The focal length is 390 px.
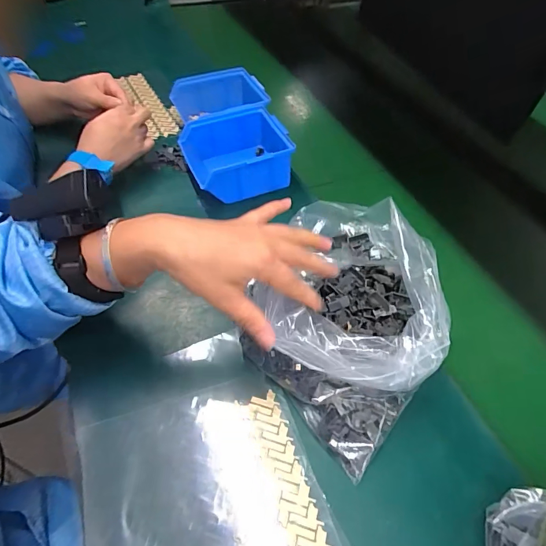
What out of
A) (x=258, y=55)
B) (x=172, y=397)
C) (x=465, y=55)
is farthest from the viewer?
(x=465, y=55)

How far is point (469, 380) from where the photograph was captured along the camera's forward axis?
0.384 meters

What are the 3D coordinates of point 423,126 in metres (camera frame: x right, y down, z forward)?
(0.297, -0.289, 0.773)

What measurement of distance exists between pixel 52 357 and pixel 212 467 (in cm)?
43.2

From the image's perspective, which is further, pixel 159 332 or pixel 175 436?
pixel 159 332

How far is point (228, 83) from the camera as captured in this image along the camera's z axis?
0.634 m

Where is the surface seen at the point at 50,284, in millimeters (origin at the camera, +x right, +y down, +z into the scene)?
(-168, 9, 293)

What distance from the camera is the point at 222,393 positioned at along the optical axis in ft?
1.213

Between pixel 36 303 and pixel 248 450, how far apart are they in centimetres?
21.2

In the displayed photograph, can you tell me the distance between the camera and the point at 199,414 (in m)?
0.356

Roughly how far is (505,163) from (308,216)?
41.4cm

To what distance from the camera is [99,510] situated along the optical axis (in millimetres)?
307

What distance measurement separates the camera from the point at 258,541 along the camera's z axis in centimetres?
29.6

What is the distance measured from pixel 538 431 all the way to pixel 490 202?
38.9 cm

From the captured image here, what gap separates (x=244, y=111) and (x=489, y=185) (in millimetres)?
404

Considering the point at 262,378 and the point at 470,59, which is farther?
the point at 470,59

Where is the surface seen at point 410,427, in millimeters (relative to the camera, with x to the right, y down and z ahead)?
(123, 138, 348)

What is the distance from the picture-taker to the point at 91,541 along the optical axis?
0.962ft

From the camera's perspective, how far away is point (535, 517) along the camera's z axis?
0.274 metres

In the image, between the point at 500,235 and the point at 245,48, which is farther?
the point at 245,48

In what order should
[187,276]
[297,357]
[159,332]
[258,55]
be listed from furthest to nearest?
[258,55], [159,332], [297,357], [187,276]

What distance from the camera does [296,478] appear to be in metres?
0.322

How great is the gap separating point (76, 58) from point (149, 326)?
2.590 feet
